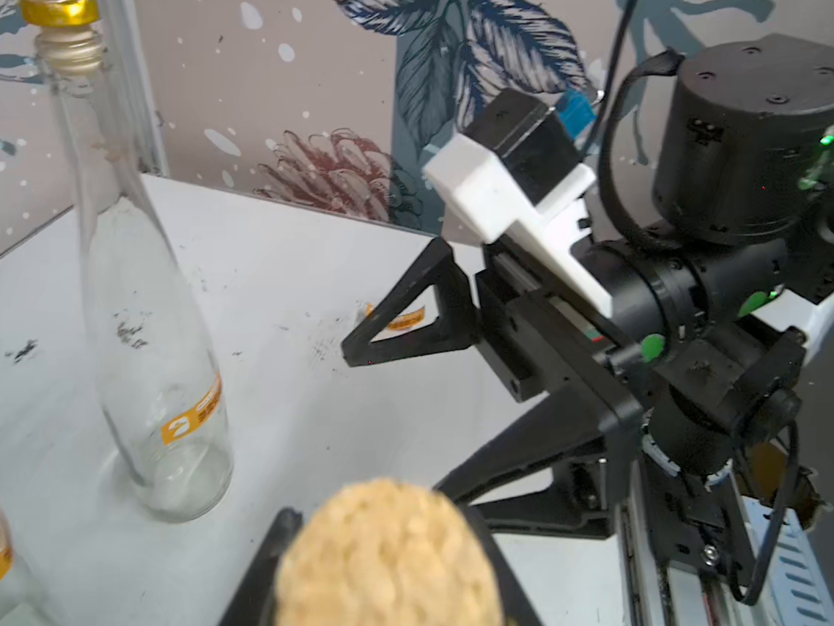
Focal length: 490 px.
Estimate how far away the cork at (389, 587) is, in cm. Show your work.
Real span ≈ 3.1 cm
Opposite edges: (275, 587), (497, 587)
Apparent span = 497 - 275 = 222 px
Distance from the camera = focal length * real span / apparent span = 490 * 3.1 / 222 = 6.8 cm
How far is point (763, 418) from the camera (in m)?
0.345
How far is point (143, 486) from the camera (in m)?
0.352
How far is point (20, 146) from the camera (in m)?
0.644
